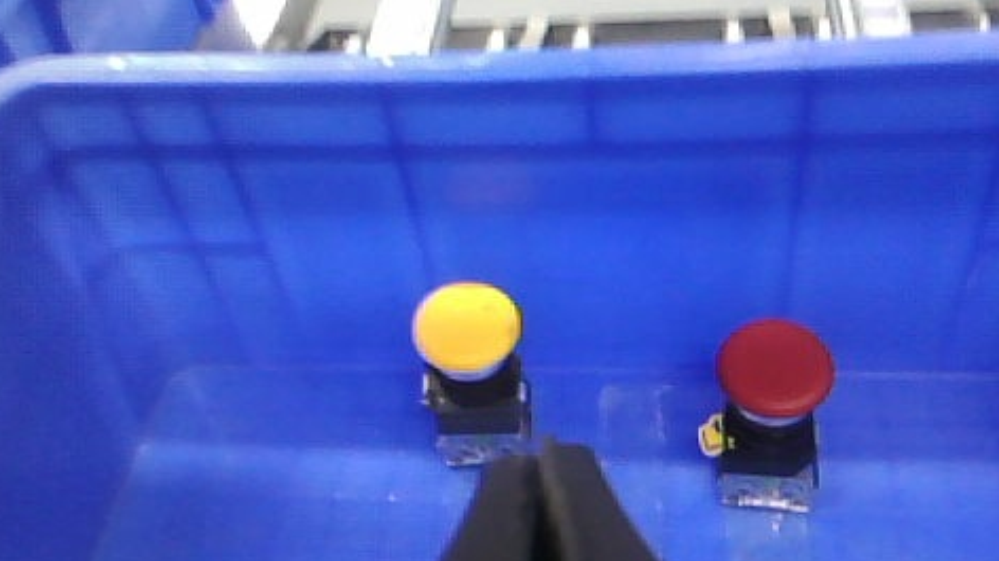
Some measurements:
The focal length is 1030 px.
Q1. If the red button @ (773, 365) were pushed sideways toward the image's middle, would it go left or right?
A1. left

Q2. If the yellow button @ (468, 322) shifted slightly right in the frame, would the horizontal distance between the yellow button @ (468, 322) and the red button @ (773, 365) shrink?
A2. yes

